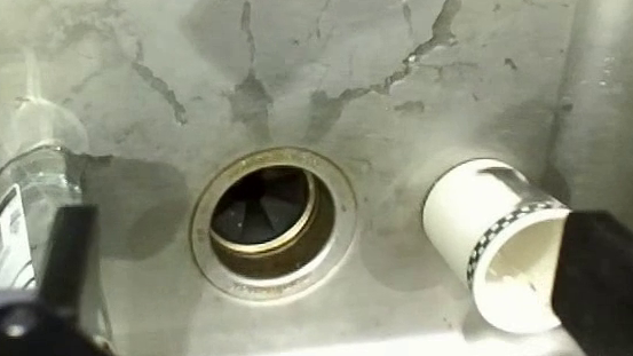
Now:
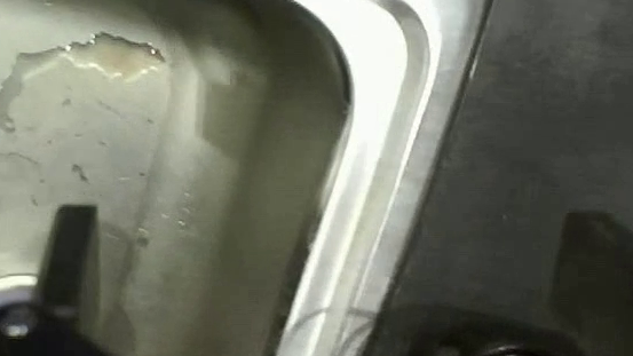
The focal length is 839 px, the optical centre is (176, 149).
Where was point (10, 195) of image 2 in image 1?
[456, 98]
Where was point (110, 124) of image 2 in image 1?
[533, 16]
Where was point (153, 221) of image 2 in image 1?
[575, 88]
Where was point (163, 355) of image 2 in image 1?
[594, 196]
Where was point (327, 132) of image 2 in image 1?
out of view
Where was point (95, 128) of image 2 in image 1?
[521, 23]
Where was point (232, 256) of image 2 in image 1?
out of view
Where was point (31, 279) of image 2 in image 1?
[478, 162]
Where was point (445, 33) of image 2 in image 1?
out of view
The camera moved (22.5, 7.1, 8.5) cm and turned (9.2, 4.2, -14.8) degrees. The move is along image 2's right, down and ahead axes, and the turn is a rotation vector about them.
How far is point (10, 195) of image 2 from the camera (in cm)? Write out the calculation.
In image 1: (456, 98)
Lens distortion: small
Without the rotation = (456, 98) rotated by (-9.2, -4.2, 14.8) degrees = (378, 296)
Shift in x = 378 − 10 = 368 px
Pixels from centre = 378 − 176 = 202 px
Depth = (focal length × move right − pixels from centre × move ahead) / shift = (839 × 22.5 − 202 × 8.5) / 368 = (18877.5 − 1717) / 368 = 17160.5 / 368 = 46.6 cm
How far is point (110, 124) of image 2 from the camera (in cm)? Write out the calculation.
In image 1: (533, 16)
Lens distortion: small
Without the rotation = (533, 16) rotated by (-9.2, -4.2, 14.8) degrees = (466, 237)
Shift in x = 466 − 110 = 356 px
Pixels from centre = 466 − 176 = 290 px
Depth = (focal length × move right − pixels from centre × move ahead) / shift = (839 × 22.5 − 290 × 8.5) / 356 = (18877.5 − 2465) / 356 = 16412.5 / 356 = 46.1 cm
